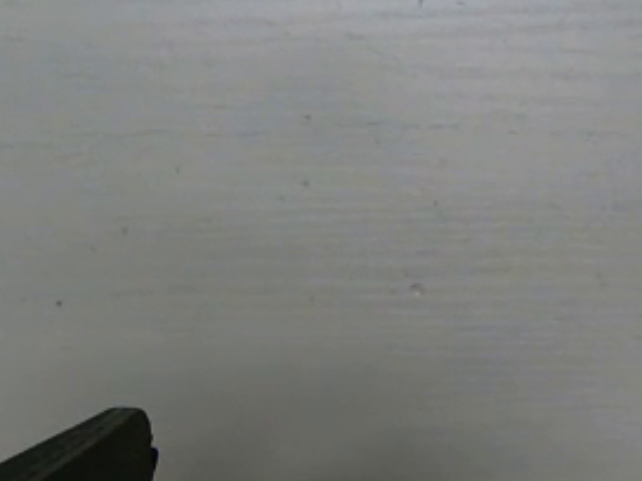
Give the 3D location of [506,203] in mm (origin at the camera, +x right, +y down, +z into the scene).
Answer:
(53, -10, 260)

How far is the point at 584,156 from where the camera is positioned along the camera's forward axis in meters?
0.26

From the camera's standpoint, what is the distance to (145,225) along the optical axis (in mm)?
261

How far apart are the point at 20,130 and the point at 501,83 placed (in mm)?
129

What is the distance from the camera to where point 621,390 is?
268mm

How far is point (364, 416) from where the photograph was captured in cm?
27.0

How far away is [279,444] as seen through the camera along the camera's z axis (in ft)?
0.89

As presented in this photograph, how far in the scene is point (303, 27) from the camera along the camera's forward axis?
0.25 m

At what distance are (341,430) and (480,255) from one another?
6.5 centimetres

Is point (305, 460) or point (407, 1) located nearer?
point (407, 1)

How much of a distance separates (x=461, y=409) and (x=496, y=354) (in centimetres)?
1.9

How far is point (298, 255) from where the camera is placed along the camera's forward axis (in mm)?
262

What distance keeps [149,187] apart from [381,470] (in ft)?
0.34

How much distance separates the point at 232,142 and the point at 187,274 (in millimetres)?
39

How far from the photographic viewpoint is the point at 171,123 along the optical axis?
257 millimetres

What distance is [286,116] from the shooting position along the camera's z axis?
10.10 inches

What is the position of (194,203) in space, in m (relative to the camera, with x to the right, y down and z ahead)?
(-0.034, -0.009, 0.260)

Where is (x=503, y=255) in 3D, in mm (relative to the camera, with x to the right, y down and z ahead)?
(52, 4, 262)
